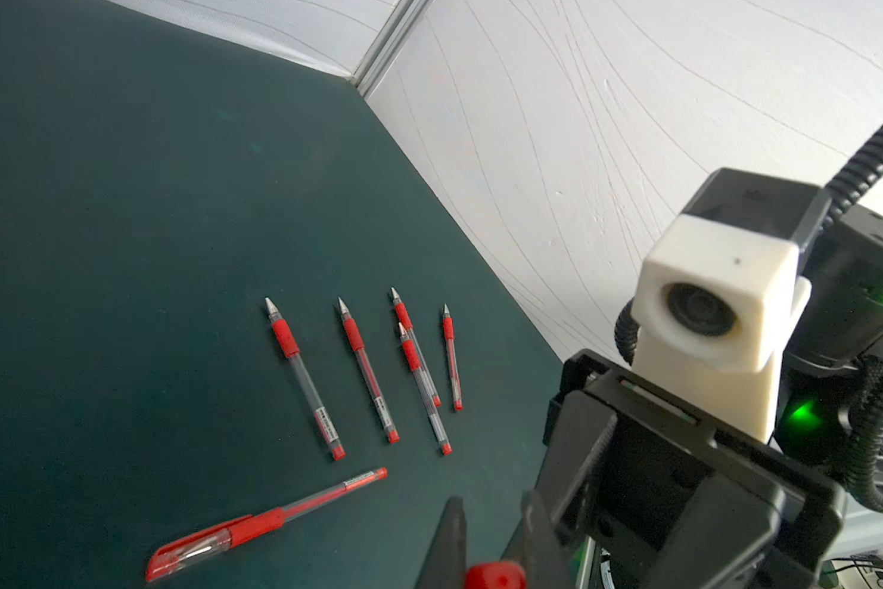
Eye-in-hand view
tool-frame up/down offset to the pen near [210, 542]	down: 121 mm
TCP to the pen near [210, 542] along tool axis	75 mm
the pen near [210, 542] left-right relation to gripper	left
